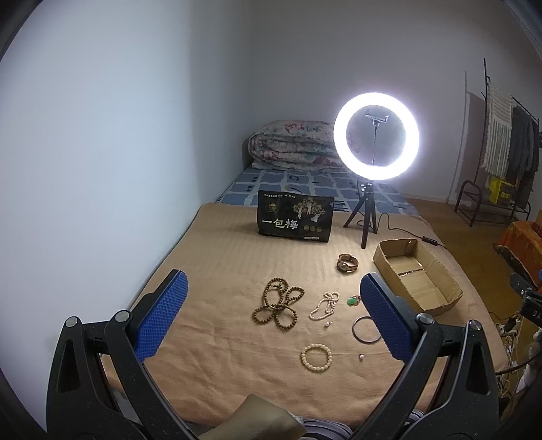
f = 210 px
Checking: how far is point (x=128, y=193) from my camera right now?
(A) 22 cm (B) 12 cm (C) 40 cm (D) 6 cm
(C)
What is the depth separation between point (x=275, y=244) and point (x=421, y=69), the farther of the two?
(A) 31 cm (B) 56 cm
(B)
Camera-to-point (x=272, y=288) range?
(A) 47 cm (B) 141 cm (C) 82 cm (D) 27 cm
(A)
